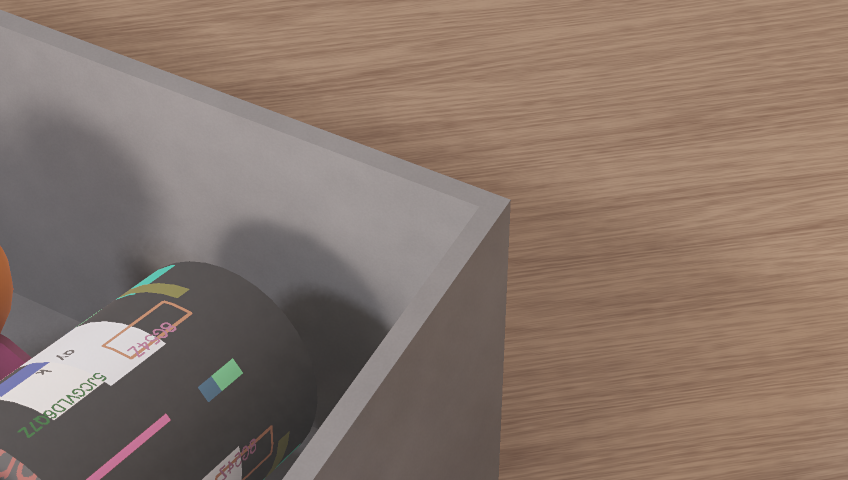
Which has more distance from the camera: point (387, 350) or point (95, 180)? Answer: point (95, 180)
What's the z-distance of point (727, 26) from the camera in mm? Digits only. Answer: 821
Between point (274, 417) and point (98, 457), how far is it in mm? Digits only. Answer: 75
Ranking point (727, 69) and point (275, 257) by distance from the camera, which comes out farther? Answer: point (727, 69)
depth from camera for point (274, 417)
In mm, please. Digits only. Answer: 501
Depth to point (98, 457), please. In mm, please. Digits only. Answer: 441
Could you work out the distance between point (275, 257) and point (727, 69) in mm? Digits only. Answer: 324
